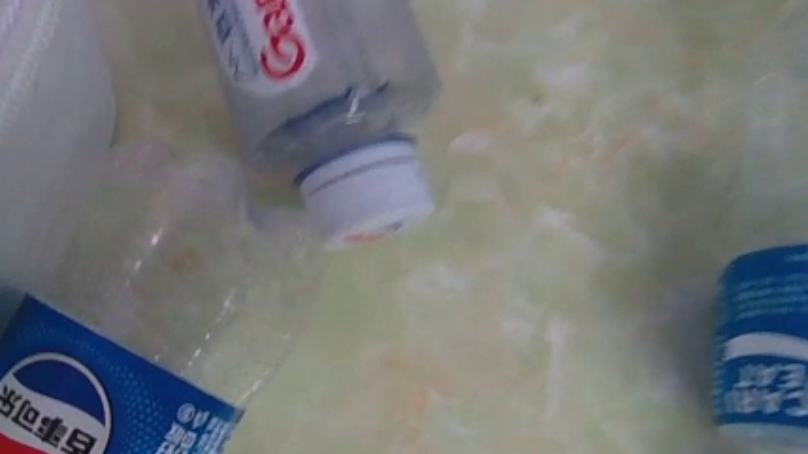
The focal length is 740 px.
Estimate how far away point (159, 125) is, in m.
0.22
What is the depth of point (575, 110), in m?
0.24
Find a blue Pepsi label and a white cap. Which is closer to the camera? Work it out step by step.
Blue Pepsi label: at (80, 451), depth ≈ 14.1 cm
White cap: at (364, 196), depth ≈ 17.8 cm
Depths: 14.1 < 17.8
Answer: blue Pepsi label
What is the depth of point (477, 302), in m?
0.22
